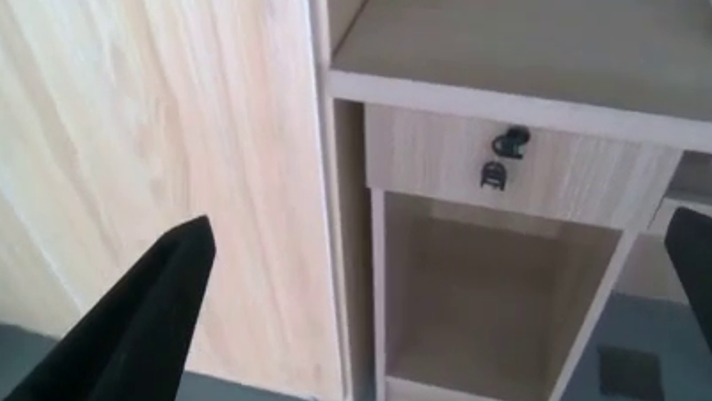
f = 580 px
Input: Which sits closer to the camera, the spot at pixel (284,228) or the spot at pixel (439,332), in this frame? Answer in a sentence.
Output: That's the spot at pixel (284,228).
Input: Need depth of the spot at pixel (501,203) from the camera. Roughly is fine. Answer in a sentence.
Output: The camera is 59 centimetres from the spot at pixel (501,203).
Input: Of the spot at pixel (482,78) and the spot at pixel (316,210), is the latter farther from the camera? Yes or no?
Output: Yes.
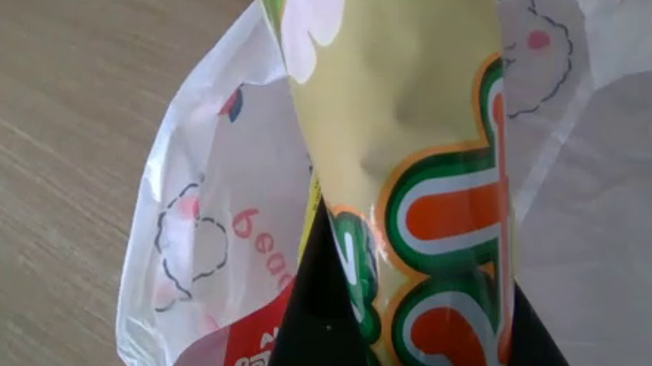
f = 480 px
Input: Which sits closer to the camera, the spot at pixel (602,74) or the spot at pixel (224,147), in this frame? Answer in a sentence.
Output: That's the spot at pixel (224,147).
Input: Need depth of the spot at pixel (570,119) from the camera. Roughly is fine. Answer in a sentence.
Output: The camera is 25 centimetres from the spot at pixel (570,119).
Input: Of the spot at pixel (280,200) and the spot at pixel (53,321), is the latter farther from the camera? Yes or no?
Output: Yes.
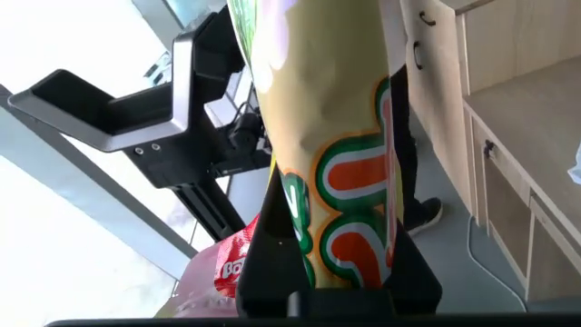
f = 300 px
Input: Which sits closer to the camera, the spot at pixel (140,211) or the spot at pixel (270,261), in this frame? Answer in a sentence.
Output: That's the spot at pixel (270,261).
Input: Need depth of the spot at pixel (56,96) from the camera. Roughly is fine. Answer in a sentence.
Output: The camera is 24 centimetres from the spot at pixel (56,96).
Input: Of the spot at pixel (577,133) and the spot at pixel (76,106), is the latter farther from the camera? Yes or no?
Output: No.
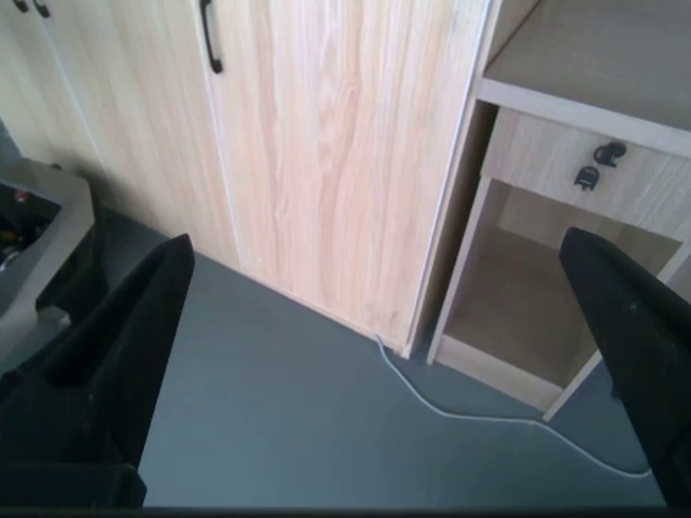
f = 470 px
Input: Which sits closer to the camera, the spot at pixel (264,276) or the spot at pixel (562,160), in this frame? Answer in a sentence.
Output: That's the spot at pixel (562,160).
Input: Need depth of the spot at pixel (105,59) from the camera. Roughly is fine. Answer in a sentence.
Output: The camera is 87 centimetres from the spot at pixel (105,59).
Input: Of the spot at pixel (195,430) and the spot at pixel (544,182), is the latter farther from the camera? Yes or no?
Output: No.
